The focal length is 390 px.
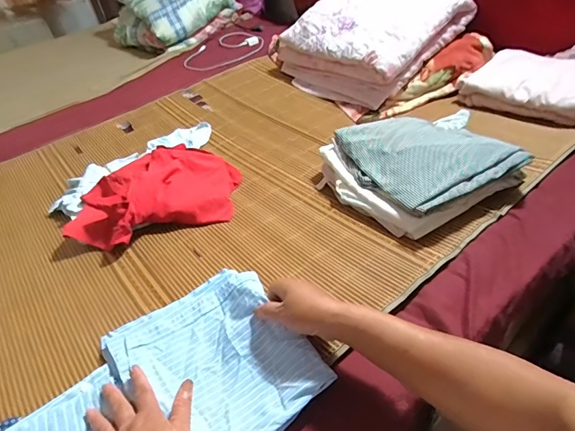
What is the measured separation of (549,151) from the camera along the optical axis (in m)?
0.872

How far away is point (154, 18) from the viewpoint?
4.752ft

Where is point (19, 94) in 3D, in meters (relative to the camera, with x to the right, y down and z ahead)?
(-0.953, -0.431, 1.400)

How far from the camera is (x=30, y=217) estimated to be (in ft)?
2.703

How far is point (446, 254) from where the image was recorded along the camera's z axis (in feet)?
1.997

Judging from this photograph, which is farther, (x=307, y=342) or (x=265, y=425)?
(x=307, y=342)

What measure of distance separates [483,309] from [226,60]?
1253mm

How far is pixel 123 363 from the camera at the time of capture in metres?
0.516

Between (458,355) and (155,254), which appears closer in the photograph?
(458,355)

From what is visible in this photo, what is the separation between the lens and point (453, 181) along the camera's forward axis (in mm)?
663

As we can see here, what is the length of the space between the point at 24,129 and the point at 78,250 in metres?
0.664

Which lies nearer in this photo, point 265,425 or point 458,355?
point 458,355

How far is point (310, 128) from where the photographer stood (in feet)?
3.176

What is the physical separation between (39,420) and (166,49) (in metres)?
1.361

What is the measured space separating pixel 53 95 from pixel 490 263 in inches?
56.84

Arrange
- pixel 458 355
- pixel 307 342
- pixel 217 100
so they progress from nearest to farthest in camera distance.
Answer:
pixel 458 355 < pixel 307 342 < pixel 217 100

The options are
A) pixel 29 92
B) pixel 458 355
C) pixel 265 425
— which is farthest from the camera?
pixel 29 92

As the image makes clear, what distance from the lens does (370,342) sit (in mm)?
422

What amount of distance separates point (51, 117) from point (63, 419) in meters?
1.018

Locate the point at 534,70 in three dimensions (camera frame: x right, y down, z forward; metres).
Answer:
(0.572, -0.336, 0.914)

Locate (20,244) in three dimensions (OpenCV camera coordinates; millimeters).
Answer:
(-510, 55, 752)

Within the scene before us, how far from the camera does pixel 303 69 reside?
1.173m

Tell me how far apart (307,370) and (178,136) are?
73.6cm
